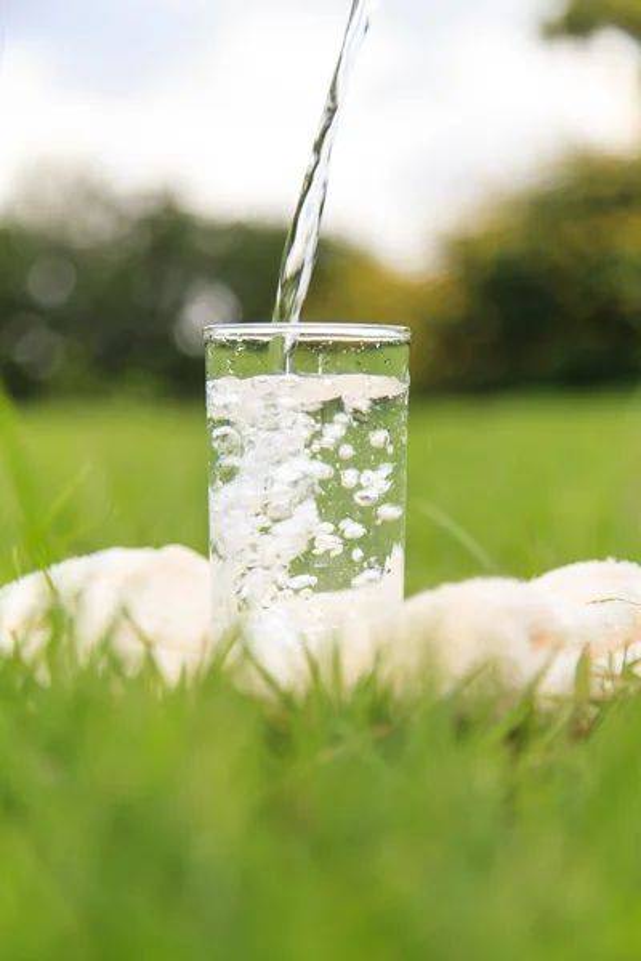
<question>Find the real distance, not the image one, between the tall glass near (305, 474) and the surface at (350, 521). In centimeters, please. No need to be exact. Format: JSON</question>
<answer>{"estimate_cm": 2}</answer>
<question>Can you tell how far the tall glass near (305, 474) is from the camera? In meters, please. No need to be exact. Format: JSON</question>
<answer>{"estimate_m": 0.60}</answer>
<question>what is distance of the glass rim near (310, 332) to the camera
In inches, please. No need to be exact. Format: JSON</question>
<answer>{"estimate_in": 23}</answer>
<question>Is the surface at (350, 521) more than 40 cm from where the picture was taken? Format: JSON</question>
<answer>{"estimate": true}</answer>
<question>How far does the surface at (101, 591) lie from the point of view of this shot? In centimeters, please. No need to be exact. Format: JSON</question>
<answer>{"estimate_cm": 63}</answer>
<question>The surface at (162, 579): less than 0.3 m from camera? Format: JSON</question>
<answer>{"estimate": false}</answer>
